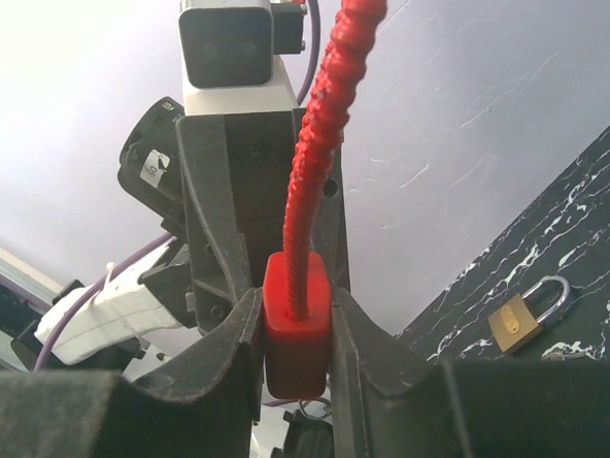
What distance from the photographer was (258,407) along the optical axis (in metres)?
0.113

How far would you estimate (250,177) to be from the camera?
214 millimetres

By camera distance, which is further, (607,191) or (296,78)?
(296,78)

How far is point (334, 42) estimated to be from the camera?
72 millimetres

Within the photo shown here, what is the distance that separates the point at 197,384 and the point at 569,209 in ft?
2.023

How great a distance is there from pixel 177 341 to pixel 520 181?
0.652m

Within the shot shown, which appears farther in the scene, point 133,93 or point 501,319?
point 133,93

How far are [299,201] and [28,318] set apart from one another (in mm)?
891

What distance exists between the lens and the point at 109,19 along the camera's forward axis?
2.095 ft

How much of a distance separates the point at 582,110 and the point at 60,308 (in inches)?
29.06

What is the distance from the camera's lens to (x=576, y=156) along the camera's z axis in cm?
66.2

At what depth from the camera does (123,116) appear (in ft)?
2.248

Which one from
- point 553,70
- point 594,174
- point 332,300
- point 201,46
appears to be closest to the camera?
point 332,300

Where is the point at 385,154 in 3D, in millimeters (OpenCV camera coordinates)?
(126, -116, 700)

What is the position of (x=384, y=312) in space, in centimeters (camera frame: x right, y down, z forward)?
(14.3, 14.9, 79.8)

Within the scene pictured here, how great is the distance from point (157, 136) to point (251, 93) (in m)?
0.083

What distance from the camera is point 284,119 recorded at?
0.212 m

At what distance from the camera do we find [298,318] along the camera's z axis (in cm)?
11.7

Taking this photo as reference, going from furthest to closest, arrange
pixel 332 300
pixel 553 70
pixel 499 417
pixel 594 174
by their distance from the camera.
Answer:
1. pixel 553 70
2. pixel 594 174
3. pixel 332 300
4. pixel 499 417

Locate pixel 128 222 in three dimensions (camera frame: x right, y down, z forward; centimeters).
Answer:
(-29.6, -1.1, 74.7)

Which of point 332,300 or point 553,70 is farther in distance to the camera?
point 553,70

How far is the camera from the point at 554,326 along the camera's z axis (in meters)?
0.471

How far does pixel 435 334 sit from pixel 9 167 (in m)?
0.722
